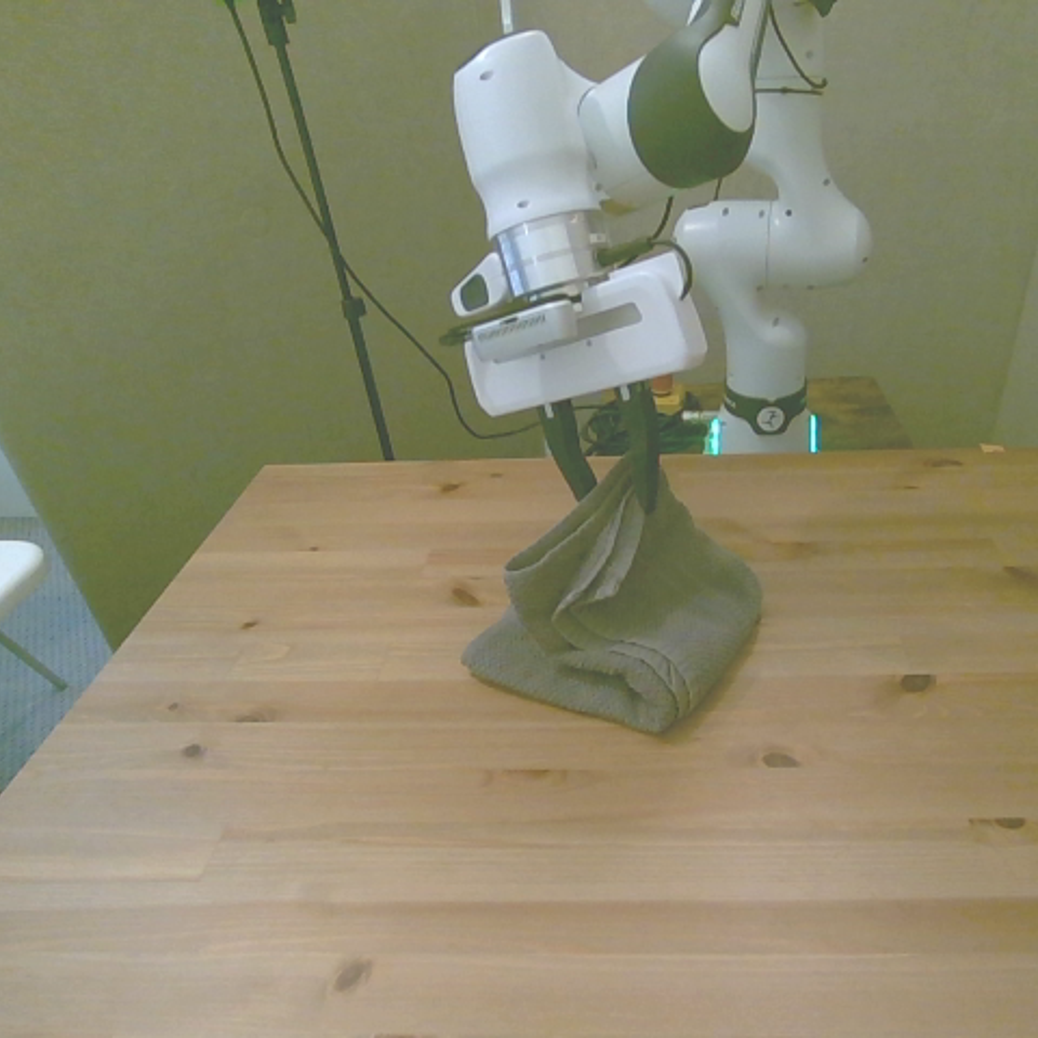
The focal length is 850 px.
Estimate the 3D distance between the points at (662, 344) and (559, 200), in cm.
12.4
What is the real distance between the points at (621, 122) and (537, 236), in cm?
10.2
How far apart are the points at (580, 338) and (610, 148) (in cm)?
13.8
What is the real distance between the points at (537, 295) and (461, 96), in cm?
14.1
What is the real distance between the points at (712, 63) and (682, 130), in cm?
4.9
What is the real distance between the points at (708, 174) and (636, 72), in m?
0.084
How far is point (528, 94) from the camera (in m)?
0.579
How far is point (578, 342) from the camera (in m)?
0.629
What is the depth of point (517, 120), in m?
0.579
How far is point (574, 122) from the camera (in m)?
0.605
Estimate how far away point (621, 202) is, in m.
0.661
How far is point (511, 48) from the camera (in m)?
0.575
